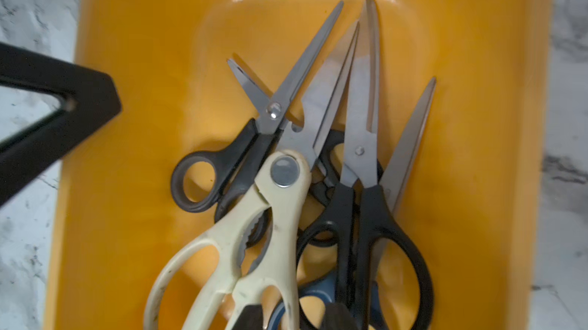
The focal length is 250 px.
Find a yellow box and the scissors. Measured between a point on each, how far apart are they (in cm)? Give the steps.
Yellow box: at (171, 14), depth ≈ 14.3 cm
Scissors: at (246, 152), depth ≈ 14.0 cm
Gap across the image ≈ 8.6 cm
Depth gap = 14.3 − 14.0 = 0.3 cm
Straight-line distance = √(gap across the image² + depth gap²) = √(8.6² + 0.3²) = 8.6 cm
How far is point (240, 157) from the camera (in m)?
0.139
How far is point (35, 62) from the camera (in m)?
0.069
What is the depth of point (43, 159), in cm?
7.3
